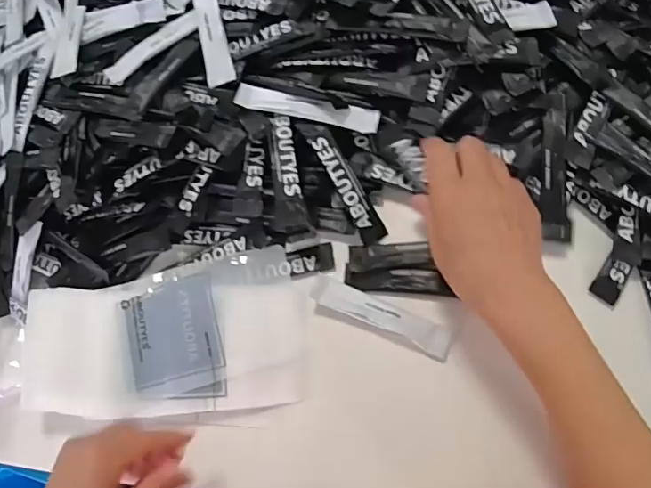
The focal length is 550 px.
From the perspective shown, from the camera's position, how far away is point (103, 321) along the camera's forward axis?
50.0 cm

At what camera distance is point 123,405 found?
471mm

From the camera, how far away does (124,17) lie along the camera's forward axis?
0.471 meters

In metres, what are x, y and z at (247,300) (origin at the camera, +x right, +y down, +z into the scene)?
(-0.066, 0.047, 0.464)

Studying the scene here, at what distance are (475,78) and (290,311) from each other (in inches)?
10.00

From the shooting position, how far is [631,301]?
393 mm

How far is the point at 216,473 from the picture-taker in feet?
1.465

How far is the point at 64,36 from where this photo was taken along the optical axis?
1.610 feet

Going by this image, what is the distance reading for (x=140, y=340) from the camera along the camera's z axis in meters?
0.484

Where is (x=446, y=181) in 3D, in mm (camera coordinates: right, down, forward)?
(86, -46, 387)

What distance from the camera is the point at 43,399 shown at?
47.5 cm

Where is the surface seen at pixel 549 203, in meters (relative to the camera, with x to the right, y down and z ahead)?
(0.178, -0.038, 0.414)

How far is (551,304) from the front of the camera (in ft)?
1.139
